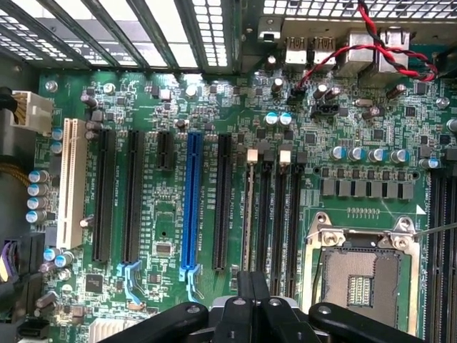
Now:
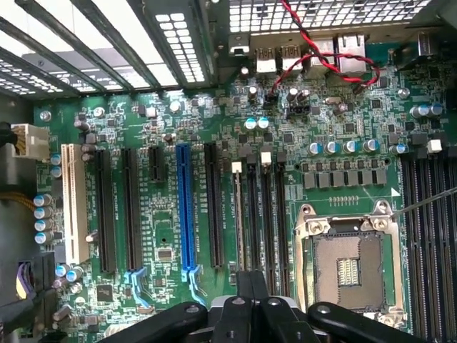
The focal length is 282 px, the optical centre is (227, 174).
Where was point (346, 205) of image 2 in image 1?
[365, 218]
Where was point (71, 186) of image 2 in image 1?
[71, 165]
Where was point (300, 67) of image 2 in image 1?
[333, 62]
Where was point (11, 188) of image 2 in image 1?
[5, 159]
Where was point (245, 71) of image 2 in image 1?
[273, 60]
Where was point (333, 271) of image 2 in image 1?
[343, 287]
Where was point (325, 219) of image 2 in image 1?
[341, 230]
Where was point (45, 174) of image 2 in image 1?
[44, 148]
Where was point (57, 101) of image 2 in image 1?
[66, 72]
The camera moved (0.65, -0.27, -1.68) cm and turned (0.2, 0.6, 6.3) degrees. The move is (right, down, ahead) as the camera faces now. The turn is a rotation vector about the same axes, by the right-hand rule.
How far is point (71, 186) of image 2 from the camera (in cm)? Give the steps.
Same point in image 1: (71, 165)
Lens distortion: small
Corrected for the turn = (71, 165) rotated by (-0.2, -0.6, -6.3) degrees = (67, 183)
Shift in x = 67 - 71 = -4 px, too small to triangulate
Depth by eye ≈ 19.8 cm
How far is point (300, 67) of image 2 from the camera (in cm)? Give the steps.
Same point in image 1: (333, 62)
Lens distortion: small
Corrected for the turn = (333, 62) rotated by (-0.2, -0.6, -6.3) degrees = (317, 53)
Shift in x = 317 - 300 = 17 px
Pixels from centre = 317 - 227 = 90 px
Depth = (focal length · move right - pixels from centre · move ahead) / shift = (282 · 0.65 - 90 · (-1.68)) / 17 = (183.3 - (-151.2)) / 17 = 334.5 / 17 = 19.7 cm
